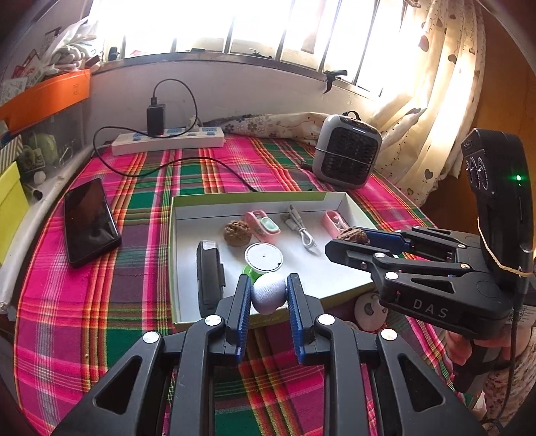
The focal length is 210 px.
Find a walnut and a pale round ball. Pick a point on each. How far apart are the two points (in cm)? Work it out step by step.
Walnut: pixel (237, 233), depth ≈ 20.9 cm
Pale round ball: pixel (268, 292), depth ≈ 10.6 cm
Offset across the image ≈ 4.3 cm
Depth offset = 20.9 - 10.6 = 10.3 cm
Straight-line distance = √(offset across the image² + depth offset²) = √(4.3² + 10.3²) = 11.2 cm
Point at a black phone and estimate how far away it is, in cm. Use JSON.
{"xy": [90, 219], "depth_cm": 18.7}
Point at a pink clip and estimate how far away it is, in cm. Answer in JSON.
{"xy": [264, 225], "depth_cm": 22.3}
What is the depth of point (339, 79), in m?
0.506
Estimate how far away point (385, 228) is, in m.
0.313
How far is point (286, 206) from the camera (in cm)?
27.2
